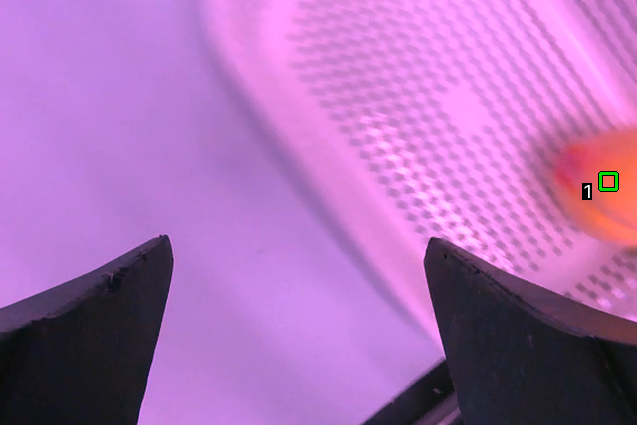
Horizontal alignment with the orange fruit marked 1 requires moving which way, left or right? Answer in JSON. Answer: {"estimate": "right"}
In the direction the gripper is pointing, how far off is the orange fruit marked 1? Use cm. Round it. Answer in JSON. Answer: {"estimate_cm": 11}
